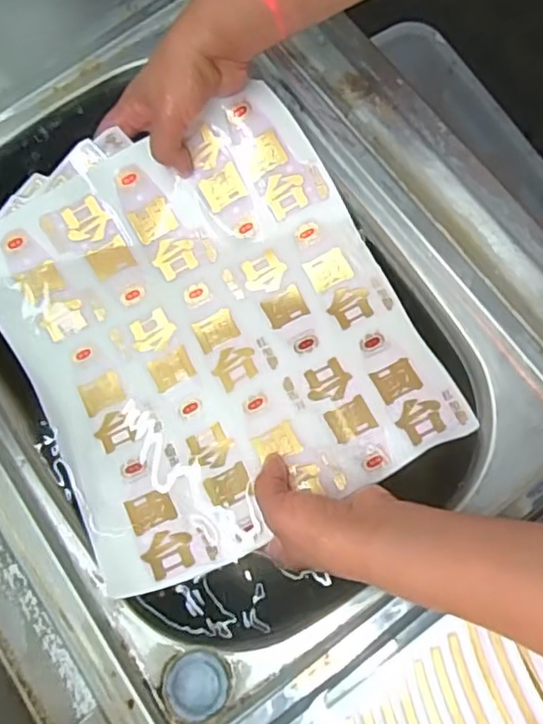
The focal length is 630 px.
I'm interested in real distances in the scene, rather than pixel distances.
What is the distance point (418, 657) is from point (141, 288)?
12.54 inches

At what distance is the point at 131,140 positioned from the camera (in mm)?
471

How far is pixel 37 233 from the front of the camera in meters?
0.476

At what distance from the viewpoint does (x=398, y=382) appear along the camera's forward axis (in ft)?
1.466

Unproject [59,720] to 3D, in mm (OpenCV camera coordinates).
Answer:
(-139, 235, 418)

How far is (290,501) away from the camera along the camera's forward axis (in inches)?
15.40

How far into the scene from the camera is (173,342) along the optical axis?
0.480 m

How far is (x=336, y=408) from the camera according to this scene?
44.3 centimetres

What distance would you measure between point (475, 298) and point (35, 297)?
322 millimetres

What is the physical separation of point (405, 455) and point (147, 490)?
0.591 ft

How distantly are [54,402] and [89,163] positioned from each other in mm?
177

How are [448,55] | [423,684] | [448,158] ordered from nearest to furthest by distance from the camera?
[423,684]
[448,158]
[448,55]

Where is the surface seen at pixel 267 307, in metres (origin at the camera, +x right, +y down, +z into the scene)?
(-0.003, -0.041, 0.476)

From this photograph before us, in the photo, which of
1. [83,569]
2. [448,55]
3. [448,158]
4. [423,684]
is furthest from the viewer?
[448,55]

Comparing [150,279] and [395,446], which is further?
[150,279]

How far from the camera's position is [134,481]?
0.446 m

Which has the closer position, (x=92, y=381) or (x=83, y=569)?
(x=83, y=569)

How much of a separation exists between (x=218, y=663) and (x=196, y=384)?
188mm

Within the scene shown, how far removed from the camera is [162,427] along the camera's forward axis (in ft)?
1.508

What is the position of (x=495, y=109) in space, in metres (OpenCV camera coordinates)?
(0.339, -0.382, 0.945)

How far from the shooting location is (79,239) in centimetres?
48.0

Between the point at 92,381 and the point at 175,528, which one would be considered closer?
the point at 175,528

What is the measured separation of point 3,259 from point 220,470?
8.94 inches
